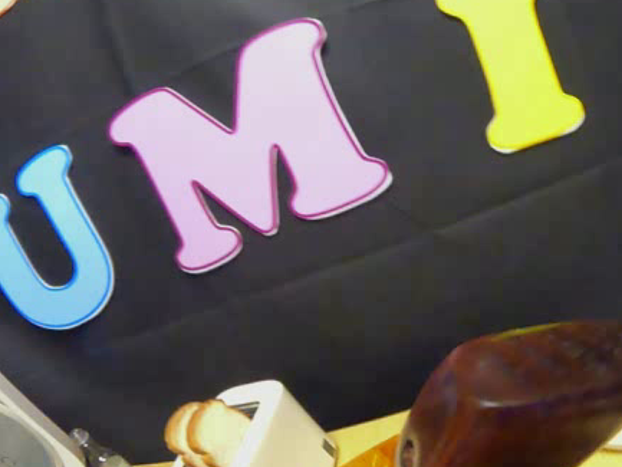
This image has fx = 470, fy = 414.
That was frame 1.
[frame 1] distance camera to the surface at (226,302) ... 714 mm
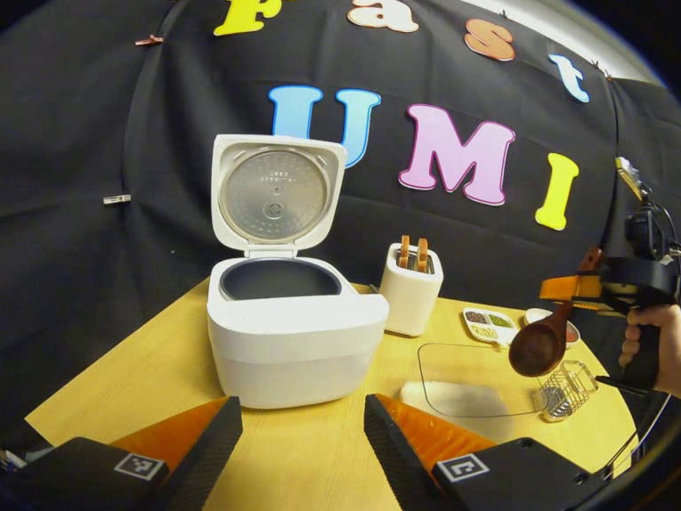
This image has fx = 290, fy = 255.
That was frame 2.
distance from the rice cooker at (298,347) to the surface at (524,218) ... 868 mm
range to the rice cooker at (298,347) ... 292 mm
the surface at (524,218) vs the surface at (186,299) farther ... the surface at (524,218)
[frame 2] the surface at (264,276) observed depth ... 526 mm
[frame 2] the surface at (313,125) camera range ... 759 mm
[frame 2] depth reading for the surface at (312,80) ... 709 mm
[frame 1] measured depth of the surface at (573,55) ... 565 mm
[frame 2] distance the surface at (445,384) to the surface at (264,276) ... 417 mm
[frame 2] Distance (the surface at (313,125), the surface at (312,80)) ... 173 mm
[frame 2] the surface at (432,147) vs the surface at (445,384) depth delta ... 310 mm
